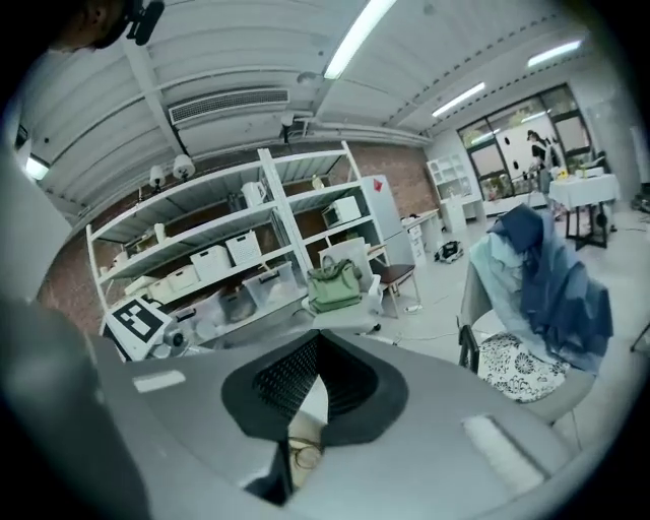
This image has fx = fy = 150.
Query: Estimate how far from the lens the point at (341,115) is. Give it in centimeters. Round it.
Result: 212
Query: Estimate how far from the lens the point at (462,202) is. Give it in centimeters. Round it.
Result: 276
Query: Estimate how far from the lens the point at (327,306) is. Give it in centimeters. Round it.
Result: 113
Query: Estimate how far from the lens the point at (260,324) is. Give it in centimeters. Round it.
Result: 183
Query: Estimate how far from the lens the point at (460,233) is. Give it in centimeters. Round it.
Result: 273
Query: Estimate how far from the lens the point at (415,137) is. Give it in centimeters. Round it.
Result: 276
